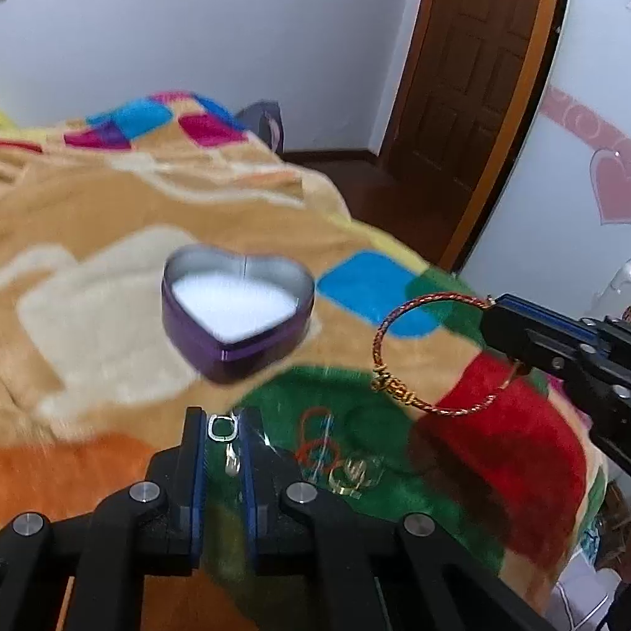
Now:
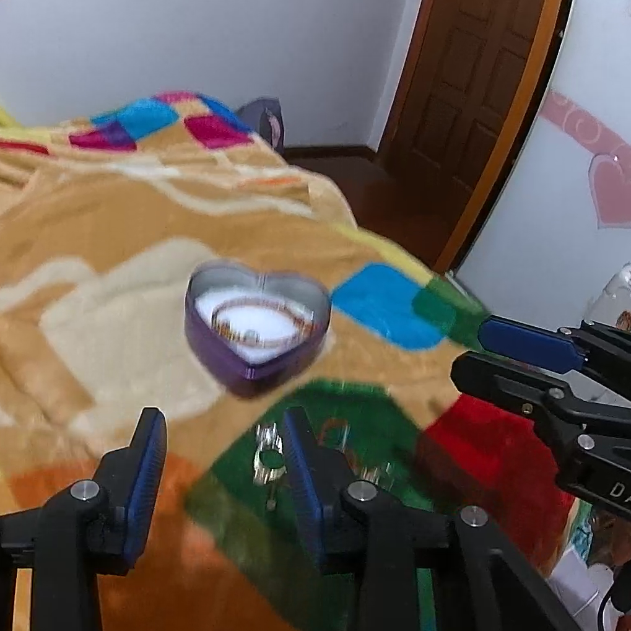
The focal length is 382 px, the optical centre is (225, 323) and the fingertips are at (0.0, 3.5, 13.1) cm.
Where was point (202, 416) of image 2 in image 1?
[173, 401]
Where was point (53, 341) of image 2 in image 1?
[28, 326]
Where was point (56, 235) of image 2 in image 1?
[38, 224]
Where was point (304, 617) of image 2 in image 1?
[276, 622]
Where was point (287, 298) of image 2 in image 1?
[270, 284]
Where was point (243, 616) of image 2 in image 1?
[203, 618]
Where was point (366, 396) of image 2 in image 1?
[353, 382]
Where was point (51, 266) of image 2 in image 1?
[31, 253]
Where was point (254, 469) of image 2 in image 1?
[226, 458]
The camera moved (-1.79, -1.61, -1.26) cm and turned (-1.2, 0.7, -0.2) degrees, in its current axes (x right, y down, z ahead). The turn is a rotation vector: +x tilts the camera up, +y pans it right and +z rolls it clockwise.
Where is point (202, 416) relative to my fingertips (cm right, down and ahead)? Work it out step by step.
Same point in image 1: (173, 401)
Lens distortion: small
With the camera's turn undone = (173, 401) rotated by (1.2, -0.7, 0.2) degrees = (168, 393)
Shift in x = 168 - 202 = -34 px
Pixels from centre = 168 - 225 = -57 px
Depth = (focal length × move right - pixels from centre × move ahead) / shift = (382 × (-1.79) - (-57) × (-1.26)) / (-34) = (-683.78 - 71.82) / (-34) = -755.6 / (-34) = 22.2 cm
Right of the camera = (x - centre x) × depth / focal length = (202 - 225) × 22.2 / 382 = -1.3 cm
Down from the camera = (y - centre y) × depth / focal length = (416 - 323) × 22.2 / 382 = 5.4 cm
From the fingertips = (right, down, depth) - fingertips = (-1.3, 5.4, 22.2) - (0.0, 3.5, 13.1) = (-1.3, 1.9, 9.1) cm
Would closing now pinch that exact spot? no
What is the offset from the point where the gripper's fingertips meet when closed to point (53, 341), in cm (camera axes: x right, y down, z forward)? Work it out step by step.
Same point in image 1: (28, 326)
Lens distortion: too large to triangulate
Depth by eye ≈ 24.4 cm
Right of the camera ≈ -11.8 cm
Down from the camera ≈ 1.2 cm
From the fingertips = (right, down, depth) - fingertips = (-11.8, 1.2, 24.4) - (0.0, 3.5, 13.1) = (-11.8, -2.3, 11.3) cm
Would closing now pinch that exact spot? no
